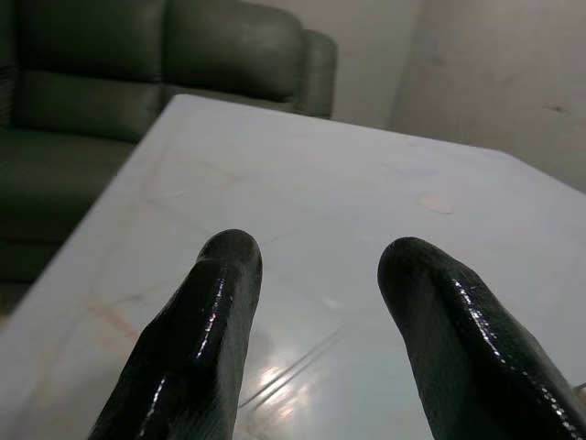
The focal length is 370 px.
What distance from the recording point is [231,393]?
0.07 metres

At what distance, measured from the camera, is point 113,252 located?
272 mm

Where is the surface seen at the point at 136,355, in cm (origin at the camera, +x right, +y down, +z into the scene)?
(-2.6, 2.3, 6.1)

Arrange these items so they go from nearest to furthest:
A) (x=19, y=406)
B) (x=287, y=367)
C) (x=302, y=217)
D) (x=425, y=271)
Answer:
(x=425, y=271) < (x=19, y=406) < (x=287, y=367) < (x=302, y=217)

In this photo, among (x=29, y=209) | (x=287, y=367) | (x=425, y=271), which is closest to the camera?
(x=425, y=271)

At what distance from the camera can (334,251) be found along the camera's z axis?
332 mm

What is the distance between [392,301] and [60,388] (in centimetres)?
16.9

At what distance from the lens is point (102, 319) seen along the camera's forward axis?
0.21 metres

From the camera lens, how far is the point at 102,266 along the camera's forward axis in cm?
25.5

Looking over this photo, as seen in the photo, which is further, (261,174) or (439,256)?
(261,174)

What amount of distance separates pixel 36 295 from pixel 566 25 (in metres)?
1.19

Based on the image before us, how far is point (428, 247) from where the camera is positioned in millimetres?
89

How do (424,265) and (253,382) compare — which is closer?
(424,265)

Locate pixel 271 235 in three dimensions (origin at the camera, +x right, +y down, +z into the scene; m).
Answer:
(-0.023, 0.017, 0.338)

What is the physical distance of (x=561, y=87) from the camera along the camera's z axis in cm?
89.7

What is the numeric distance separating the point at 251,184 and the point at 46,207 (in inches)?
28.55

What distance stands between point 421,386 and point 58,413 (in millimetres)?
167

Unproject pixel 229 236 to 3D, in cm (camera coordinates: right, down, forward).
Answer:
(-1.7, 0.5, 9.5)

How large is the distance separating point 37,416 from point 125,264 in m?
0.12

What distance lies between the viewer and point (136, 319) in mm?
220

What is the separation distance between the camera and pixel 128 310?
0.23 metres

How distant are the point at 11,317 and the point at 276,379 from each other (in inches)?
6.00

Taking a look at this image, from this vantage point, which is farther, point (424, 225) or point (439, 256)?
point (424, 225)
